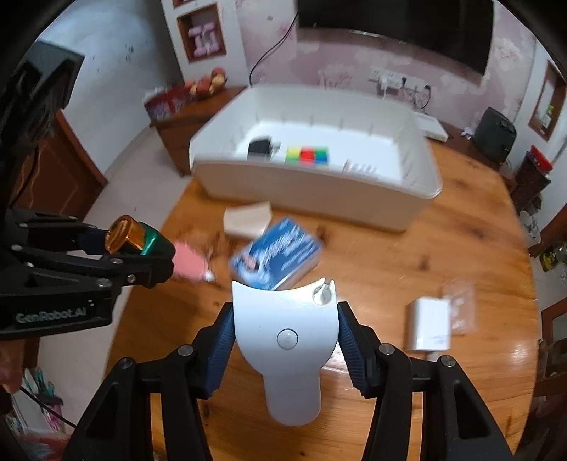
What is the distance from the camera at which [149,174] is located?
136.4 cm

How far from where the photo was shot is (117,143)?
1417mm

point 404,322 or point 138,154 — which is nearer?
point 404,322

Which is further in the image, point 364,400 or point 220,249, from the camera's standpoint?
point 220,249

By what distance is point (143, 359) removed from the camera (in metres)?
0.19

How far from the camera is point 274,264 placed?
20.7cm

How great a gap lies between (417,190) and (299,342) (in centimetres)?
17.9

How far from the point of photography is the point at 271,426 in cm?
15.9

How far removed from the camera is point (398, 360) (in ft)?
0.20

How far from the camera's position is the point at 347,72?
0.88m

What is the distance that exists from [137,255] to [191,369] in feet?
0.22

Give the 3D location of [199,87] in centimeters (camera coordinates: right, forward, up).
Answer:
(-45.5, 83.6, 84.5)

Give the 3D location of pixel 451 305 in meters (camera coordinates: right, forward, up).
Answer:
(0.195, 0.199, -0.065)

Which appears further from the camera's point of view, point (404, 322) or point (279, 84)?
point (279, 84)

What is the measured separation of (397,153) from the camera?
0.32m

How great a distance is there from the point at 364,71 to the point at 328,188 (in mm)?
1174

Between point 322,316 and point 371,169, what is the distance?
25.5 centimetres

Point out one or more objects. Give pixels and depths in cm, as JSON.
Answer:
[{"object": "white charger box", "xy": [428, 328], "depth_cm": 17.0}]
